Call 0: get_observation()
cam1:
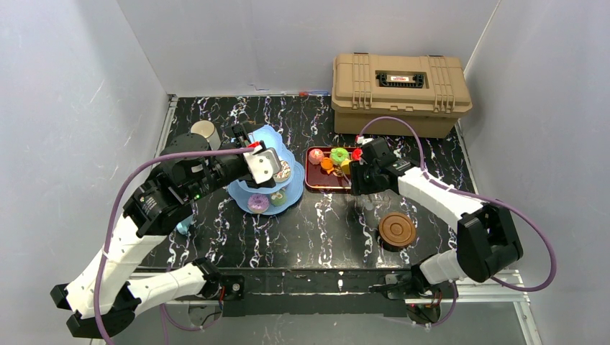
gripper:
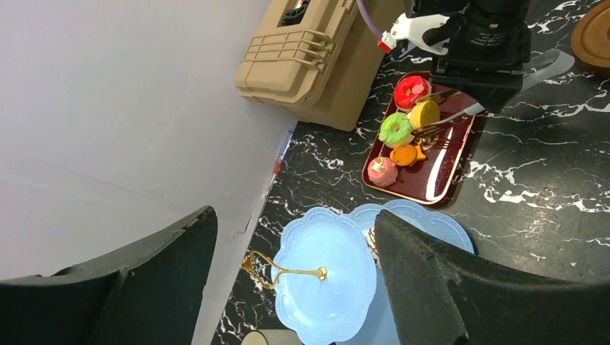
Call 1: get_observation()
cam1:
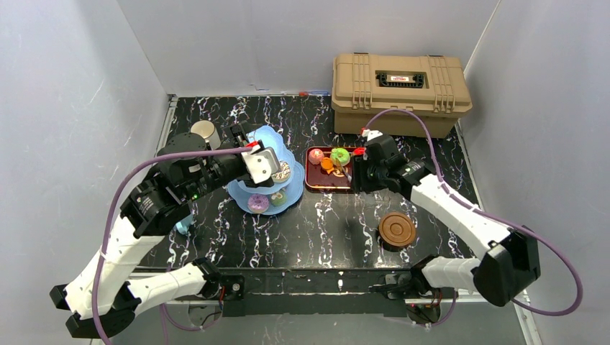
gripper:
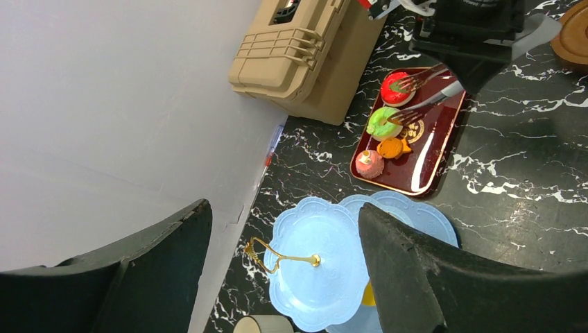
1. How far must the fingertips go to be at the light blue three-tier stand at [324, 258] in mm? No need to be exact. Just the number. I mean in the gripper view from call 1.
237
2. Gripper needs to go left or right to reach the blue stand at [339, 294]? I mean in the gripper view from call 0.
right
